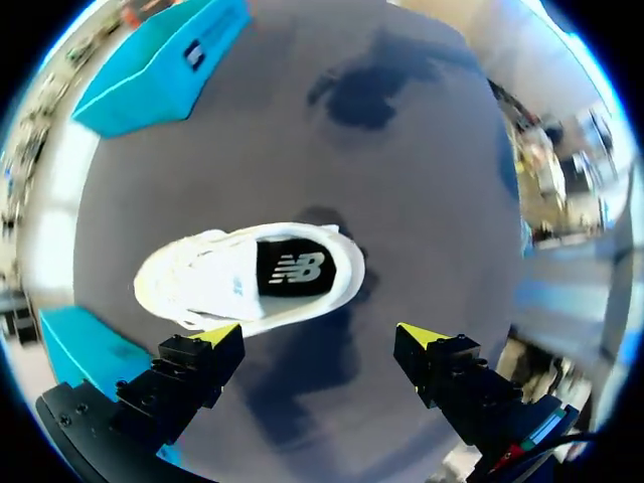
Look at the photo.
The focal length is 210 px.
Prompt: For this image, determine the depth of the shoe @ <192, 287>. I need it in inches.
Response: Around 7in.

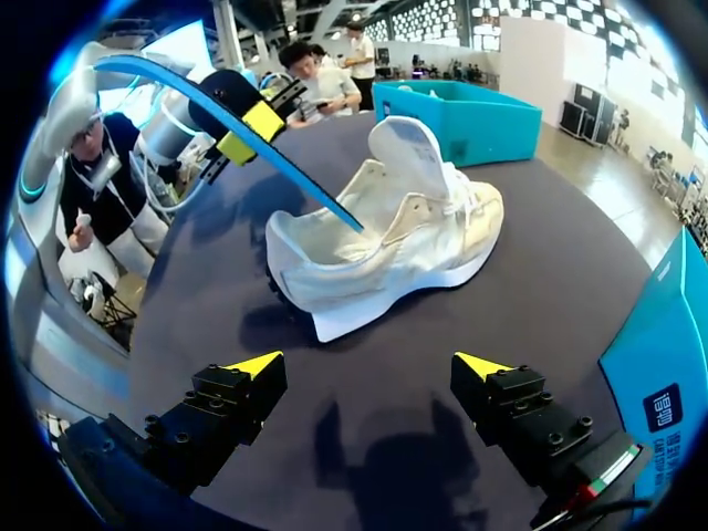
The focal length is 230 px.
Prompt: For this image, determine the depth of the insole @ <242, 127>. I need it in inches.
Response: Around 3in.

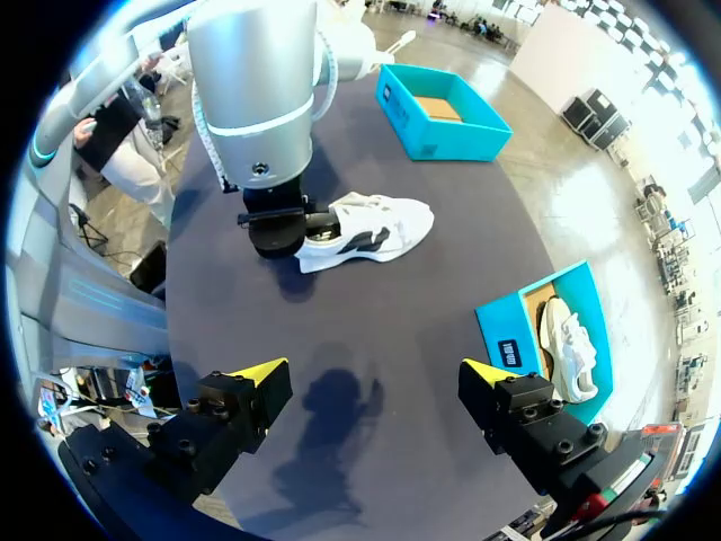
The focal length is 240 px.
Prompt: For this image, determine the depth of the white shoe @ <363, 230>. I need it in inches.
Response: Around 15in.

